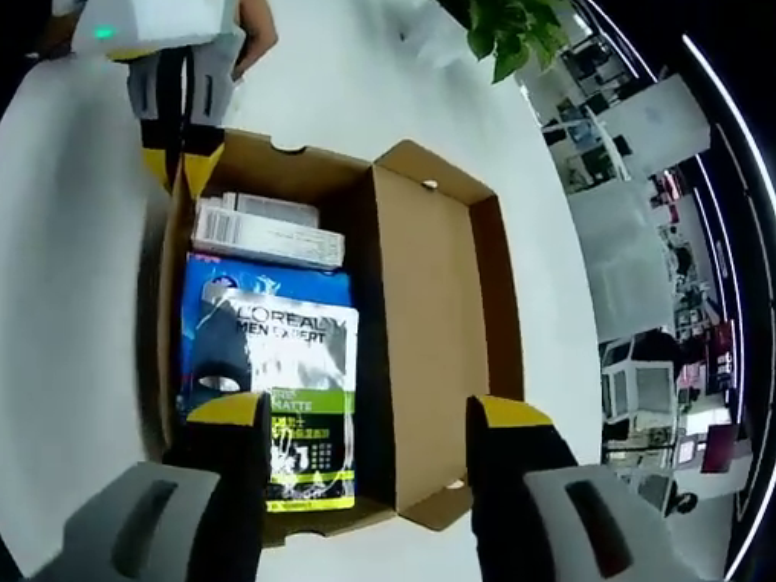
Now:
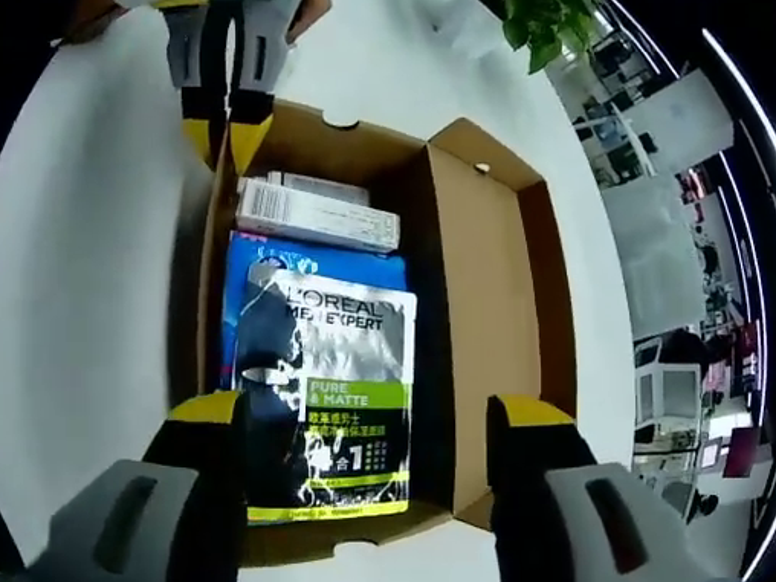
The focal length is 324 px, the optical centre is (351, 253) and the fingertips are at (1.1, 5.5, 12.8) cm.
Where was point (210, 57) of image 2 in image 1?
[165, 91]
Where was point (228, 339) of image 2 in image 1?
[186, 351]
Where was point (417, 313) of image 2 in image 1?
[359, 327]
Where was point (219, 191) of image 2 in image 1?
[176, 214]
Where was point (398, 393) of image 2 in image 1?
[339, 399]
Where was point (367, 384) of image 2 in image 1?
[311, 391]
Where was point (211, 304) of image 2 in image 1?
[172, 318]
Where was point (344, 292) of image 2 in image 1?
[289, 308]
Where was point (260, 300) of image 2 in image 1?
[213, 316]
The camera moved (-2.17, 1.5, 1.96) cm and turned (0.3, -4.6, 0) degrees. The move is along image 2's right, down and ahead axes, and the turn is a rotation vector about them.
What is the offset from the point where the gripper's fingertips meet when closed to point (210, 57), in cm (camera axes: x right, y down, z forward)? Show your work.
Match in image 1: (165, 91)
Lens distortion: too large to triangulate
Depth ~ 16.0 cm
Right of the camera ~ -8.8 cm
Down from the camera ~ -12.2 cm
From the fingertips = (right, down, depth) - fingertips = (-8.8, -12.2, 16.0) - (1.1, 5.5, 12.8) = (-9.9, -17.7, 3.2) cm
Between the fingers? no
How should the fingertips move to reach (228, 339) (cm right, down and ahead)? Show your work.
Match in image 1: (186, 351)
Lens distortion: too large to triangulate
Depth ~ 17.2 cm
Right of the camera ~ -7.1 cm
Down from the camera ~ 5.0 cm
From the fingertips = (right, down, depth) - fingertips = (-7.1, 5.0, 17.2) - (1.1, 5.5, 12.8) = (-8.2, -0.5, 4.4) cm
Between the fingers? no
